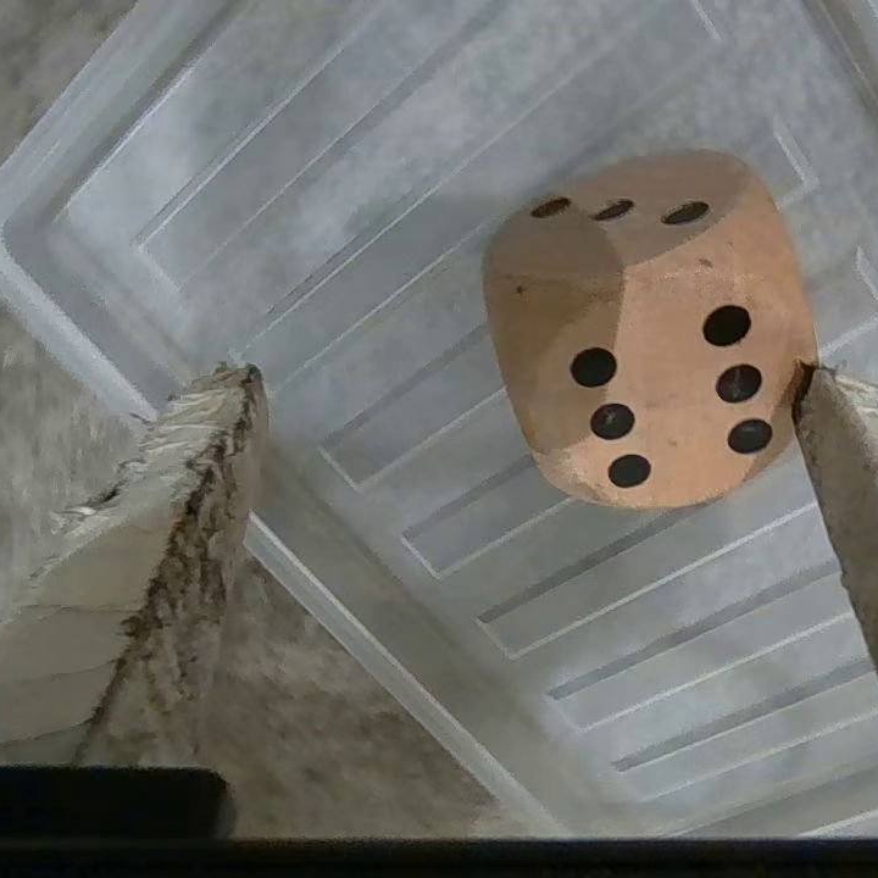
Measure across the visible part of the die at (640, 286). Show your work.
Physical size ≈ 6.3 cm
Endpoints: (609, 167), (698, 502)
Apparent size = √((698 − 609)² + (502 − 167)²) = 347 px
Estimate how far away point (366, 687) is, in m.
0.235
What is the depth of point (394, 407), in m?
0.190
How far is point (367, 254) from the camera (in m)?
0.175
